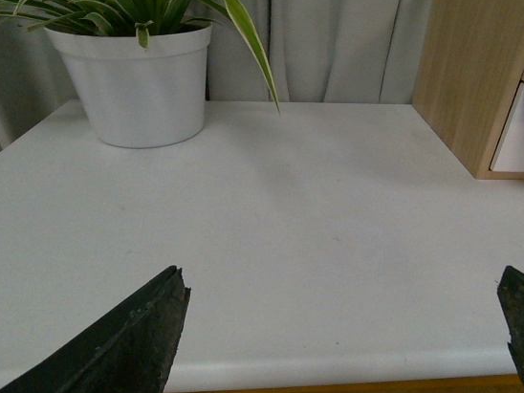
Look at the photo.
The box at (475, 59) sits 17 inches from the camera.
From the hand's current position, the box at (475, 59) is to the right.
